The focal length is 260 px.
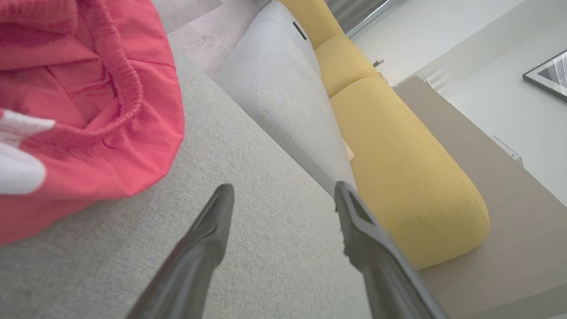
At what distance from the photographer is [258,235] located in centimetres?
26.4

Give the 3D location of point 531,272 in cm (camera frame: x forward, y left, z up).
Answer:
(72.9, -75.1, -34.1)

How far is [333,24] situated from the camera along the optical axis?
268.9 cm

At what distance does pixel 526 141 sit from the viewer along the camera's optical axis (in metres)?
1.22

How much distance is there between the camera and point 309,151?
2.350ft

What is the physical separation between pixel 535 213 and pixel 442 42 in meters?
1.54

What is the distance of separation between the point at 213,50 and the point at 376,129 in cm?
99.4

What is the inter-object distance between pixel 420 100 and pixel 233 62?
125.7cm

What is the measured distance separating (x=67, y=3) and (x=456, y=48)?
2.19 metres

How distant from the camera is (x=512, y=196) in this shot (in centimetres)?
90.7

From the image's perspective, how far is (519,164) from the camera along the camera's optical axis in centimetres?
96.4

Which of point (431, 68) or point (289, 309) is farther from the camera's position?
point (431, 68)

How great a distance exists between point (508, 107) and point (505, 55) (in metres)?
0.53

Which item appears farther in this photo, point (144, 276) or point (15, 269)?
point (144, 276)

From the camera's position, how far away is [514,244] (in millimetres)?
803

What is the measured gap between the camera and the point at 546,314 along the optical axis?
745mm

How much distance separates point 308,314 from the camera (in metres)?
0.26

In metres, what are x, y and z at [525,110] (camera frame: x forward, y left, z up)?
(1.334, -1.301, 0.263)

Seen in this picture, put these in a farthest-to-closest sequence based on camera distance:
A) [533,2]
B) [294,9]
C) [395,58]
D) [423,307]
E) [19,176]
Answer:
[294,9] > [395,58] > [533,2] > [19,176] > [423,307]

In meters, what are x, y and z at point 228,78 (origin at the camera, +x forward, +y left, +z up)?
(0.810, 0.173, 0.255)

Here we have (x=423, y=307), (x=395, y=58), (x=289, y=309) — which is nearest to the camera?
(x=423, y=307)

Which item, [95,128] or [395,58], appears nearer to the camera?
[95,128]

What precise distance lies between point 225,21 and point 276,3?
0.68 meters
